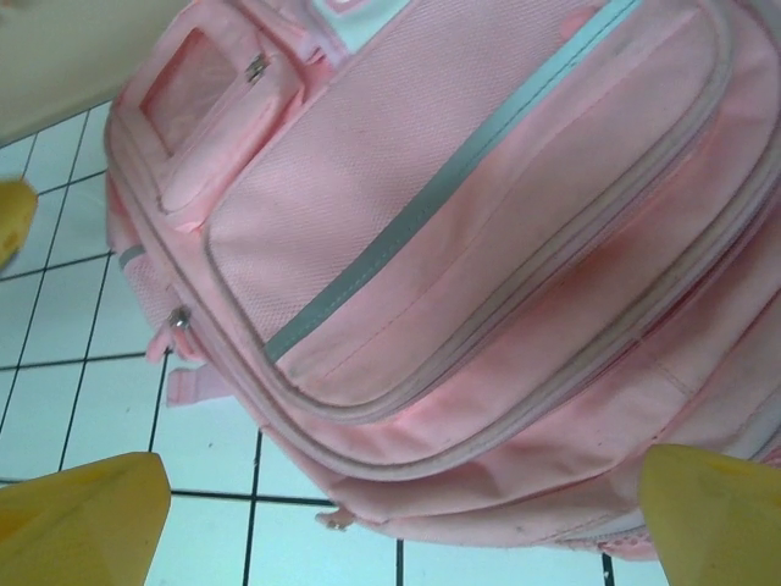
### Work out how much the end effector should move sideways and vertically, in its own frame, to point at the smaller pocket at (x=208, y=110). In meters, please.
0.109 meters to the left; 0.046 meters up.

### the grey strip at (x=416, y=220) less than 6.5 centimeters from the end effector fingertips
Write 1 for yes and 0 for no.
0

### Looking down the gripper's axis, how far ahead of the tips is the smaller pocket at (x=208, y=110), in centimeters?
23.0 centimeters.

